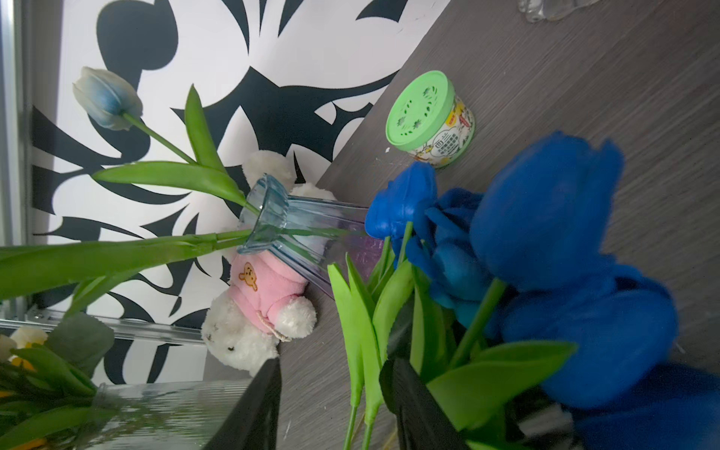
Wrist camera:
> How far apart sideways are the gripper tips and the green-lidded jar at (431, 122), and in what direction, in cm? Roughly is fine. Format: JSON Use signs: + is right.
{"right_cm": 7}
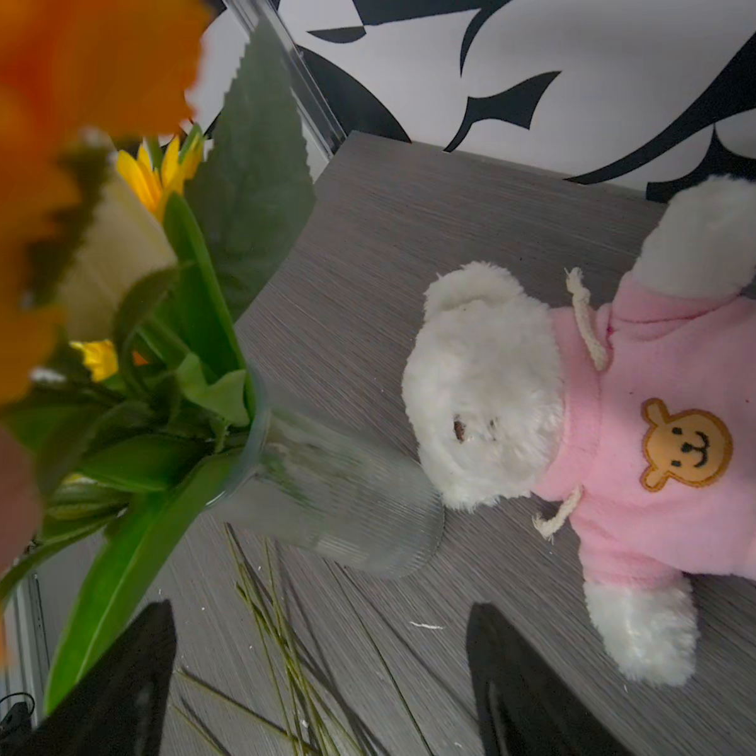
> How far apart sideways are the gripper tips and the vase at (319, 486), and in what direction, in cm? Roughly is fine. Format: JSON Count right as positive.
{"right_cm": -1}
